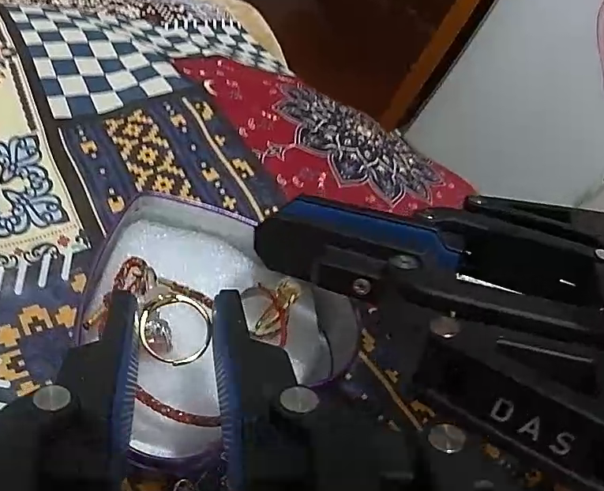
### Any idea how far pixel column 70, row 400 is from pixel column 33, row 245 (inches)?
I'd say 4.9in.

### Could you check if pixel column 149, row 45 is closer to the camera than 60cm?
yes

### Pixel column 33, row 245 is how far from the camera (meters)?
I'd estimate 0.174m.

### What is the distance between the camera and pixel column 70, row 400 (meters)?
0.074m or so.

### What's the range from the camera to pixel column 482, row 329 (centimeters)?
The camera is 10.0cm from pixel column 482, row 329.

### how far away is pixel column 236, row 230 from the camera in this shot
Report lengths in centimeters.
Pixel column 236, row 230 sits about 18.3cm away.

